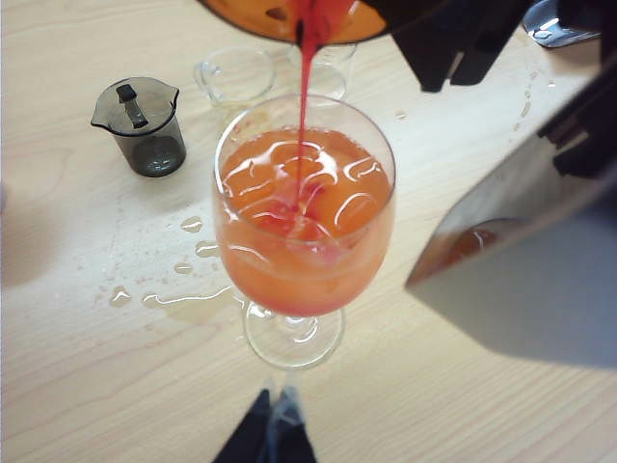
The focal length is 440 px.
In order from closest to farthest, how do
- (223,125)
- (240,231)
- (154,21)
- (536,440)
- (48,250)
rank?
(240,231) → (536,440) → (48,250) → (223,125) → (154,21)

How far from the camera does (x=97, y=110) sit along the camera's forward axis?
33.0 centimetres

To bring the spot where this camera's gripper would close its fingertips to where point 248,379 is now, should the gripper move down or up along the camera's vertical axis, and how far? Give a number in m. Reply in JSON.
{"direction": "down", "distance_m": 0.065}

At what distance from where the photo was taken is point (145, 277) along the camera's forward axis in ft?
1.104

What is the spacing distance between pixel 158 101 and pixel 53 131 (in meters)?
0.113

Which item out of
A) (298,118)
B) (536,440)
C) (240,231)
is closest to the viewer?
(240,231)

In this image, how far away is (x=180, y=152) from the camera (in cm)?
37.5

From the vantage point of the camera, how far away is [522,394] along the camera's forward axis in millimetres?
316

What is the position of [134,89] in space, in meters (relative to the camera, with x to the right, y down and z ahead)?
(-0.146, -0.115, 0.353)

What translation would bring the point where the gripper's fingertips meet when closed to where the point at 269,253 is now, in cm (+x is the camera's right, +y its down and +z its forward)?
(-0.8, -3.1, 6.1)

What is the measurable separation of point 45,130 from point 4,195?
0.071 meters

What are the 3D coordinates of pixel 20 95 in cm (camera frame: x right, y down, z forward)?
(-27.5, -12.8, 40.7)

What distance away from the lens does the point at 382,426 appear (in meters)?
0.300

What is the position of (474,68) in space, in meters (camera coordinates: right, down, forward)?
(0.053, -0.055, 0.147)

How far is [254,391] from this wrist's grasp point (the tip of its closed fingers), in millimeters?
224

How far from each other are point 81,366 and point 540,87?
0.491 m

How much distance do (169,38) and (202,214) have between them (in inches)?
8.41

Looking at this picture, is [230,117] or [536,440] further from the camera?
[230,117]

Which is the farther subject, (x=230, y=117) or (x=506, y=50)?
(x=506, y=50)

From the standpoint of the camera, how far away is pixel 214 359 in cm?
31.2

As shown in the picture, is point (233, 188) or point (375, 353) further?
point (375, 353)

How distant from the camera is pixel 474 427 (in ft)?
0.998

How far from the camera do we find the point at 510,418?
30.9 centimetres

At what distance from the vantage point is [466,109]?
43.9 cm

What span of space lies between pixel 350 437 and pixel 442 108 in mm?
315

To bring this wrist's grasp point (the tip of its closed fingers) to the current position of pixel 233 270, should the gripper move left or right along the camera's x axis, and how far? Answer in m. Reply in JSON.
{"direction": "left", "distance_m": 0.024}

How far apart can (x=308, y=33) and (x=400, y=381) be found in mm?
274
